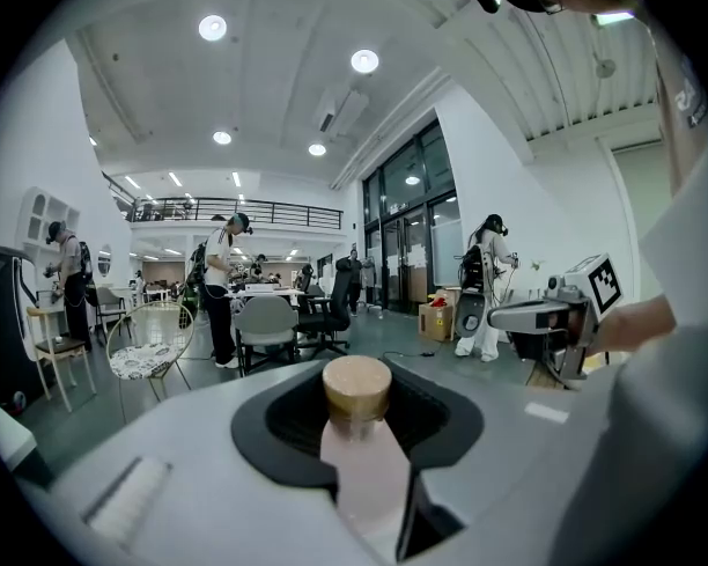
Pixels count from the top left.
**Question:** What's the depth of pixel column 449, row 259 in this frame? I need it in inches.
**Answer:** Maybe 127.2in.

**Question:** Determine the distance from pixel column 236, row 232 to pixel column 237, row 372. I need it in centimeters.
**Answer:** Just about 134.1cm.

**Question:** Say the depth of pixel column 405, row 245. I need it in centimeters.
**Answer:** Maybe 426.1cm.

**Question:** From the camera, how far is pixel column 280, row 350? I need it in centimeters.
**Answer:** Close to 185.6cm.

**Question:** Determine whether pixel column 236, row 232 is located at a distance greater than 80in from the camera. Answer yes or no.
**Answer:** no

